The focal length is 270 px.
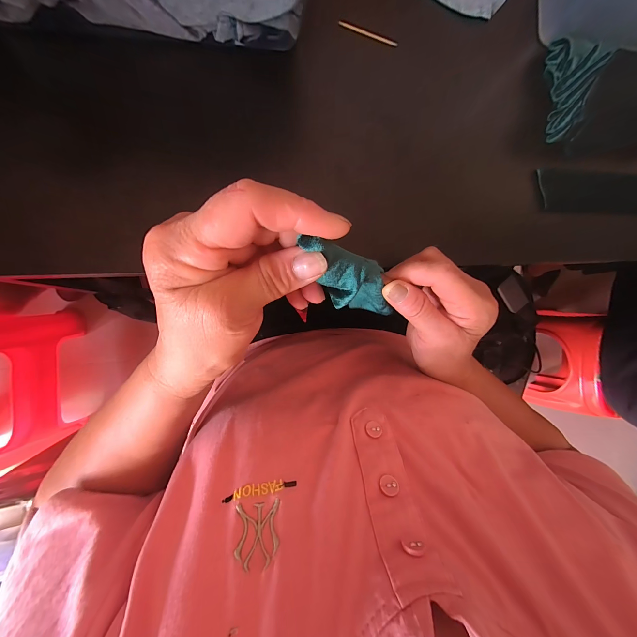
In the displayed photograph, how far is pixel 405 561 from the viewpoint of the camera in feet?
0.458

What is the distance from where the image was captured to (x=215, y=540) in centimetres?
15.0

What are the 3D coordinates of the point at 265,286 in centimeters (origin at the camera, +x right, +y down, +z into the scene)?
(-2.7, -1.6, 14.0)

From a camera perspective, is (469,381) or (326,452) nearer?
(326,452)

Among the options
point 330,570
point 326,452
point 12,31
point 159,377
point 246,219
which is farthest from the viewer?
point 12,31

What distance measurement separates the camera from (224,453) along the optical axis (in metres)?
0.194

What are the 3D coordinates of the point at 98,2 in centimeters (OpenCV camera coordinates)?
(-16.3, -23.5, 20.2)

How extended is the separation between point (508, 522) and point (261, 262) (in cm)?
21.0

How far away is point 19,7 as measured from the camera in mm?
202

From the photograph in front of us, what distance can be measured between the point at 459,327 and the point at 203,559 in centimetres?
21.8

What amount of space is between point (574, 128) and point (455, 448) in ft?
1.135

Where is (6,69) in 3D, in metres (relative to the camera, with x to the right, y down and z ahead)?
(-0.294, -0.235, 0.257)

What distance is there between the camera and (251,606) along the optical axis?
0.419 feet

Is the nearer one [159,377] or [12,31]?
[159,377]

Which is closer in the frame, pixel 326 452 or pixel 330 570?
pixel 330 570

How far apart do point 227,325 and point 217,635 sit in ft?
0.450

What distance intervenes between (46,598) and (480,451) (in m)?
0.282

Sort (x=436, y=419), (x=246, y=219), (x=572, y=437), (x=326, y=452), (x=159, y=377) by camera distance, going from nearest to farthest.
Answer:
(x=246, y=219)
(x=159, y=377)
(x=326, y=452)
(x=436, y=419)
(x=572, y=437)

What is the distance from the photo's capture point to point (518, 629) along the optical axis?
12.8cm

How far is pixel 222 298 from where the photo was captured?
0.417 feet

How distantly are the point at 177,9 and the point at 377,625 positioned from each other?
408mm

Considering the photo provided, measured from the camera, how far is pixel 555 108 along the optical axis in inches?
11.63

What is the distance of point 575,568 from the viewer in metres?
0.146
